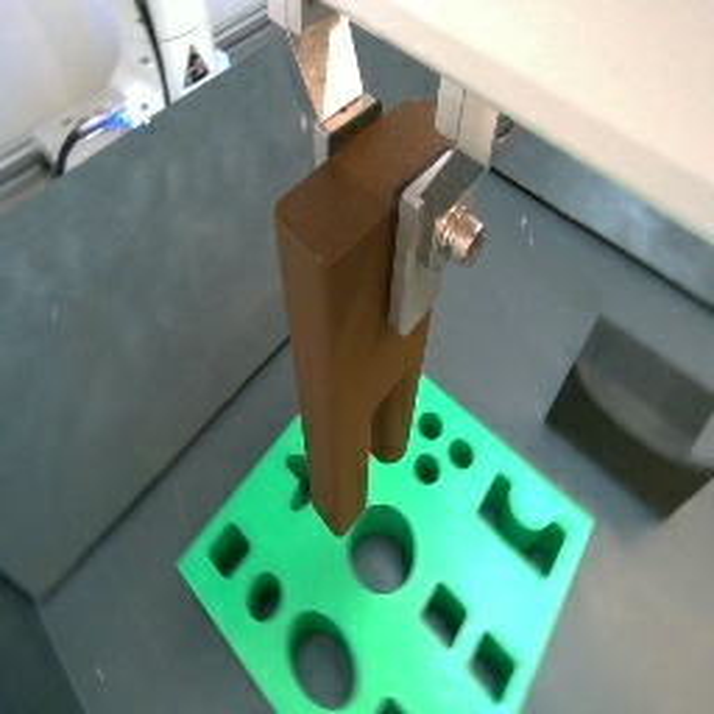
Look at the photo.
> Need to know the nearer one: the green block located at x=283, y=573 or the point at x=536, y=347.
The green block located at x=283, y=573.
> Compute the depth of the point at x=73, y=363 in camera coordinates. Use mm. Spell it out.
Three hundred seventy-one millimetres.
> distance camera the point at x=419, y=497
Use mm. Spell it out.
Three hundred fifty-six millimetres.
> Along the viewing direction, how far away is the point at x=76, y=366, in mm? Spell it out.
Three hundred seventy-three millimetres.
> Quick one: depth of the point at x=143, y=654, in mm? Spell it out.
Three hundred fifty-two millimetres.
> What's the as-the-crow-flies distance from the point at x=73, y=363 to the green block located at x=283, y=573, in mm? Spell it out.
Two hundred twenty-four millimetres.
